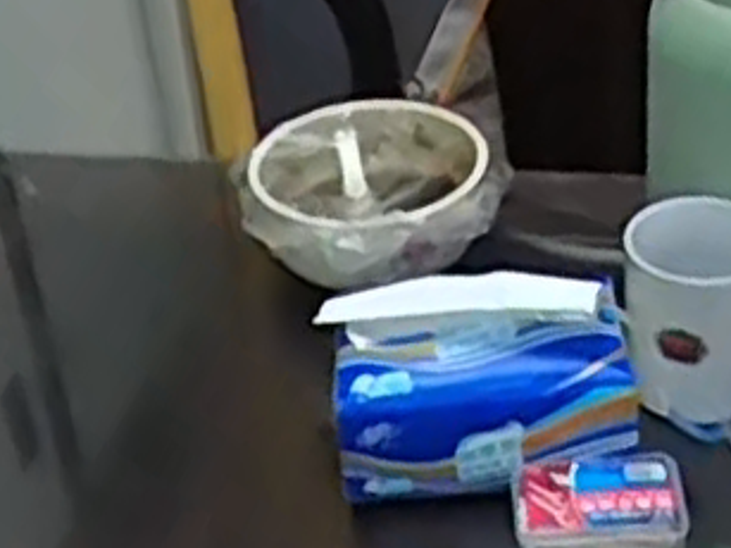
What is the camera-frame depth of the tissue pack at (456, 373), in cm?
77.6
